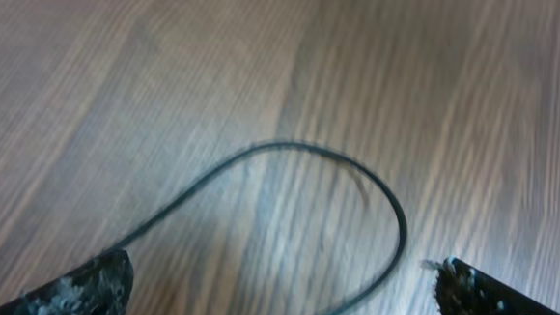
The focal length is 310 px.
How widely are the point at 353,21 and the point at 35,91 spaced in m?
0.214

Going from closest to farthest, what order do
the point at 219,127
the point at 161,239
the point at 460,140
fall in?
the point at 161,239
the point at 219,127
the point at 460,140

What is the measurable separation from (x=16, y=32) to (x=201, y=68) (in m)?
0.110

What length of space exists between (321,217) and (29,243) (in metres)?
0.160

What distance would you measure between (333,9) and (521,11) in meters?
0.173

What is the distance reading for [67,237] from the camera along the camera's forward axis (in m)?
0.171

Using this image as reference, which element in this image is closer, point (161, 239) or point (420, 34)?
point (161, 239)

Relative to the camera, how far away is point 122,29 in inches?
8.02

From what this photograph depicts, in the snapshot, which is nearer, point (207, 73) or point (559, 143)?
point (207, 73)

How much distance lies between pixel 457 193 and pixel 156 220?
0.196 metres

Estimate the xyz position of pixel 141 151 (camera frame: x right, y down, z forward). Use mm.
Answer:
(-82, -4, 187)

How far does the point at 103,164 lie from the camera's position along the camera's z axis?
0.182 m

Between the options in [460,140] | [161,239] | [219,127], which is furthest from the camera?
[460,140]

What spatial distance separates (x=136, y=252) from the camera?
0.571 ft

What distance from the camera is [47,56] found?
0.192 m

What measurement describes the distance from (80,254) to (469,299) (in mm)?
181

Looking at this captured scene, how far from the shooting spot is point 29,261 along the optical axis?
165mm

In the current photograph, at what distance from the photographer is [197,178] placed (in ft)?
0.619

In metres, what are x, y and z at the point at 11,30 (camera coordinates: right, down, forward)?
(-0.162, -0.077, 0.193)

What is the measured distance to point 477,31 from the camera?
0.823 feet

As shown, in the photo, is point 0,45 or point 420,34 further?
point 420,34

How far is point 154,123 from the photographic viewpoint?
193 mm

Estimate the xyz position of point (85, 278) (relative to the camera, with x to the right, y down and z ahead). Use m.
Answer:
(-0.047, 0.029, 0.076)
